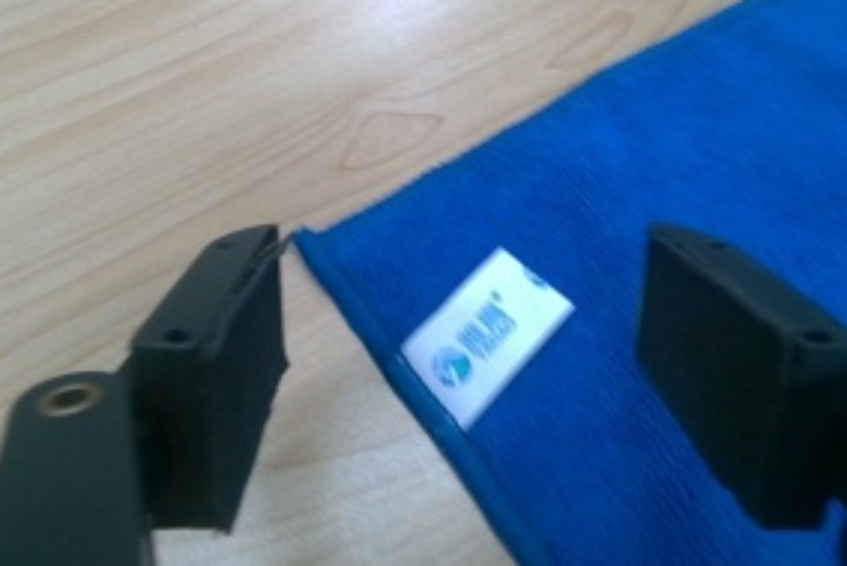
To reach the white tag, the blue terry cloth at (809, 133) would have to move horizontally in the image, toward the left.
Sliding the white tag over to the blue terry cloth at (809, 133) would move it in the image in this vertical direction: up.
